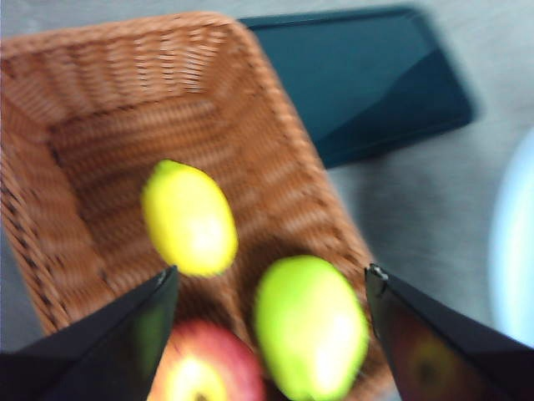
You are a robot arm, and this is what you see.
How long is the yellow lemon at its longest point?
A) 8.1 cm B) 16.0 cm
A
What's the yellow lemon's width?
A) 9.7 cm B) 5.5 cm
B
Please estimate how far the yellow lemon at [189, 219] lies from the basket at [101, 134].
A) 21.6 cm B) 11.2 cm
B
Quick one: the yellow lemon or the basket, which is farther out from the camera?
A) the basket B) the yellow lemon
A
